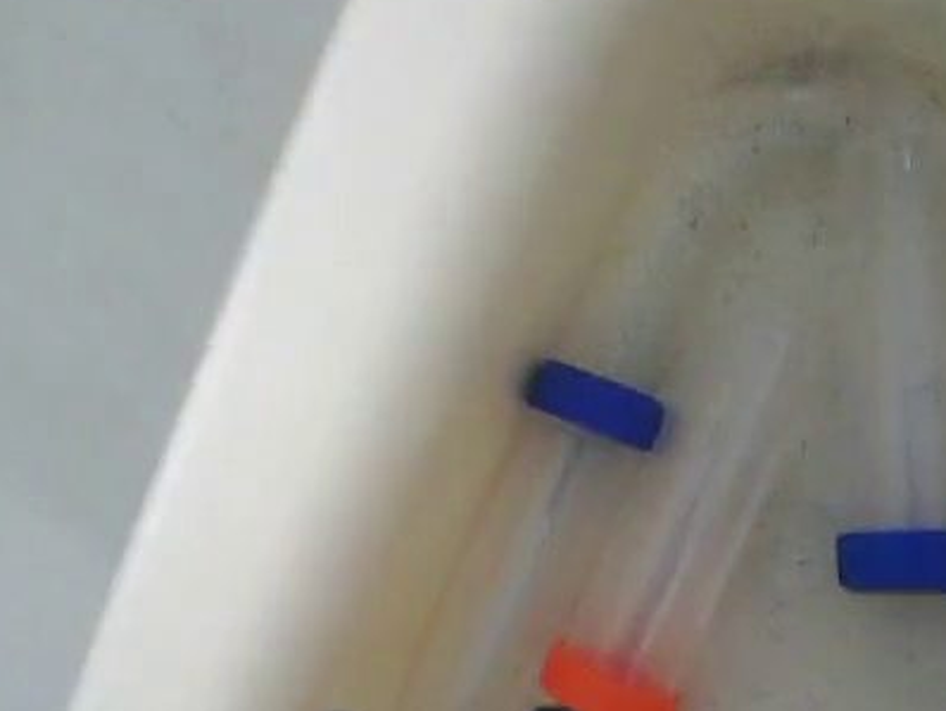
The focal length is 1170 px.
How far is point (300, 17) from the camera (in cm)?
35.9
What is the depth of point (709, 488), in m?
0.304
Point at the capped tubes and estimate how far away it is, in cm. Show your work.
Pixel: (918, 557)
Edges: (919, 101), (919, 590)
Size in pixels = 590 - 101 = 489 px
Real size ~ 11.8 cm
Depth = focal length * real size / size in pixels = 1170 * 11.8 / 489 = 28.2 cm
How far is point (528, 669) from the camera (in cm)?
32.0
